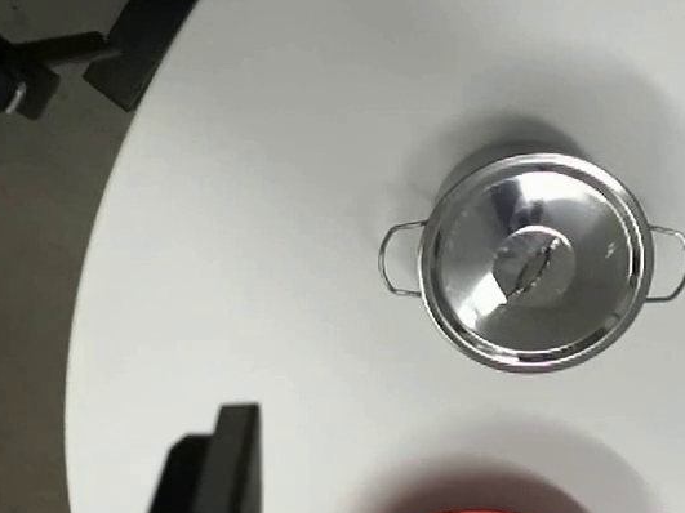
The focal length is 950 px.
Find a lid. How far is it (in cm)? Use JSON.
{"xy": [534, 263], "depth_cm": 40.9}
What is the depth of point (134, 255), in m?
0.50
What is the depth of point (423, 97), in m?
0.46
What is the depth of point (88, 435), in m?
0.54
